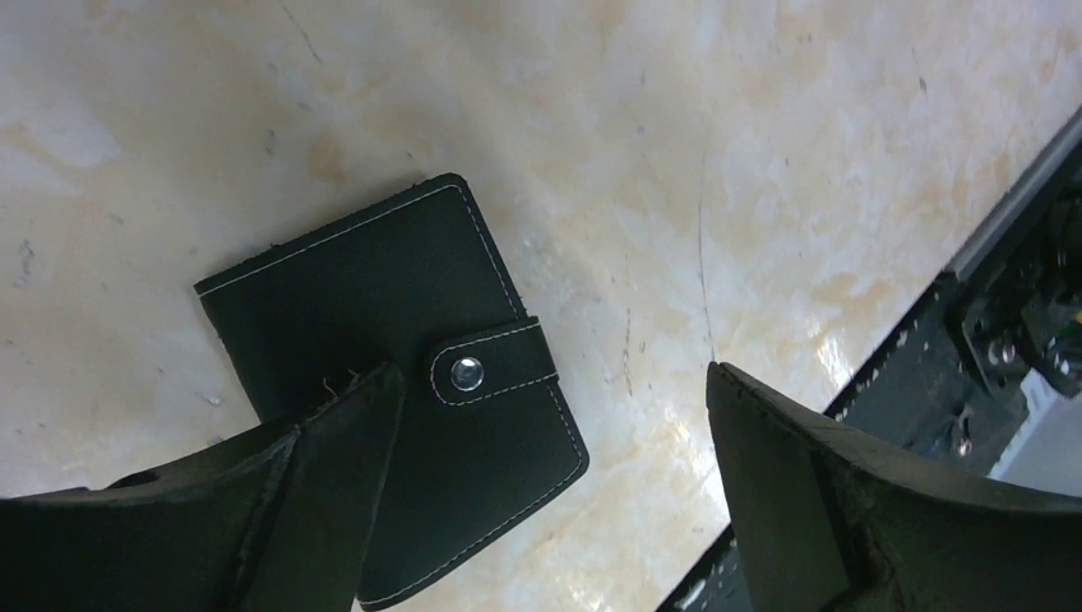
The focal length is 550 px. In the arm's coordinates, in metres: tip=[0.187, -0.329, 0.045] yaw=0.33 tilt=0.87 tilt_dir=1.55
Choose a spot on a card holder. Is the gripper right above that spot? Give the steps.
Card holder: pixel (384, 292)
Going straight down, the gripper lands at: (529, 367)
Gap right in the image ~ -0.041 m
Gap up in the image ~ 0.022 m
Image right, in the arm's axes = (cos(yaw), sin(yaw)) = (cos(0.33), sin(0.33)) = (0.946, 0.324)
Image up, in the arm's axes = (-sin(yaw), cos(yaw)) = (-0.324, 0.946)
Move = gap right * image right + gap up * image up = -0.041 * (0.946, 0.324) + 0.022 * (-0.324, 0.946) = (-0.046, 0.008) m
Goal = tip + move = (0.187, -0.329) + (-0.046, 0.008) = (0.141, -0.321) m
Distance to move = sqrt((-0.046)**2 + 0.008**2) = 0.047 m
Lined up (within 0.02 m)? 0.047 >= 0.02, so no
